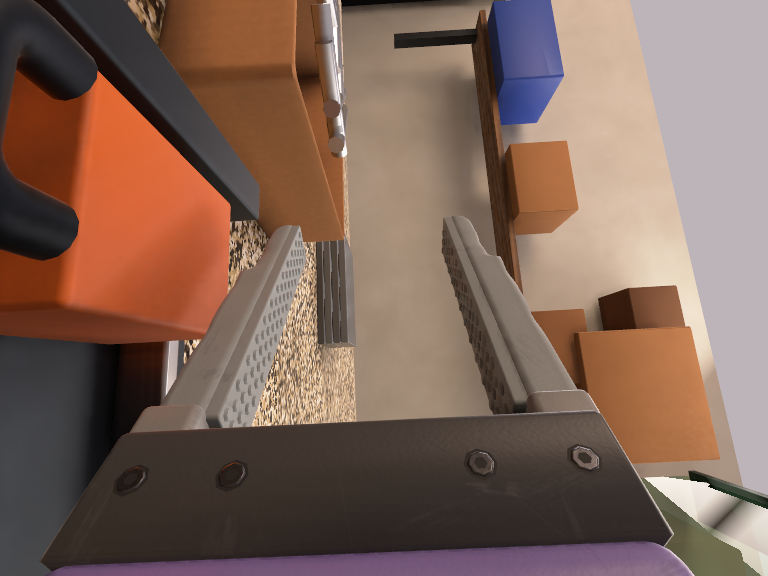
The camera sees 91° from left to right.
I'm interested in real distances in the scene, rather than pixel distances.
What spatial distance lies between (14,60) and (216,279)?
94 millimetres

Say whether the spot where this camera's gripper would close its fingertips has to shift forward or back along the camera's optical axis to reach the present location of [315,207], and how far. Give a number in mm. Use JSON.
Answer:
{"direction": "forward", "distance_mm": 220}

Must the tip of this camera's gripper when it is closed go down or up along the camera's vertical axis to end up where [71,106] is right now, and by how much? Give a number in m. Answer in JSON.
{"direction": "up", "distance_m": 0.021}

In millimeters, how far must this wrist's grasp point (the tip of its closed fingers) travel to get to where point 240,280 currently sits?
63

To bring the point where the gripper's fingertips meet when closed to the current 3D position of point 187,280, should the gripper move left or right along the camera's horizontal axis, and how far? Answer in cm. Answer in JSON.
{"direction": "left", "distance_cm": 6.1}

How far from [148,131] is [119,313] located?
2.15 inches

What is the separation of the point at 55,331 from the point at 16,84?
0.215 ft

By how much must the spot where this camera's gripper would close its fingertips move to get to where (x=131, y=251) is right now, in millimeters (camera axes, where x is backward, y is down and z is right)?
(66, 12, -62)

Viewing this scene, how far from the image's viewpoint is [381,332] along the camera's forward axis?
196.2cm

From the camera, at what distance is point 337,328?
723 millimetres

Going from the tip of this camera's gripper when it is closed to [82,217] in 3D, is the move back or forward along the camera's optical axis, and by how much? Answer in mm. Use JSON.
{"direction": "back", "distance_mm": 82}

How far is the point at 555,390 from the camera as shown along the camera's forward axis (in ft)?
0.26

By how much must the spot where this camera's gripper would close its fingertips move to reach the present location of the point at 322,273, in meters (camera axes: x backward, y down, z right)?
(-0.580, -0.007, -0.117)

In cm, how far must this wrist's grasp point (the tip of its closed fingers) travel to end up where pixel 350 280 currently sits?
65.5

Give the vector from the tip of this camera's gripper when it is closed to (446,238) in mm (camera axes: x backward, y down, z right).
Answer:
(13, 2, 30)

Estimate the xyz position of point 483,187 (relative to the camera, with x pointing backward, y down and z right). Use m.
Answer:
(-2.118, -0.563, 0.558)

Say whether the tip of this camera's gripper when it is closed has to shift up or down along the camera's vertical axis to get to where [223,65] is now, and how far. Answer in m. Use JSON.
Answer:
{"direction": "up", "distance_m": 0.117}

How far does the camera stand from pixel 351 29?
7.745 ft

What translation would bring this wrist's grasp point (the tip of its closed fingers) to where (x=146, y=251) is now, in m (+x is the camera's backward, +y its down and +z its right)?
(0.060, 0.012, -0.062)

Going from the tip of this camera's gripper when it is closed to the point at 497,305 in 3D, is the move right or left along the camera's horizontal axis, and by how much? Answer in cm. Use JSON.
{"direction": "right", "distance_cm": 3.6}
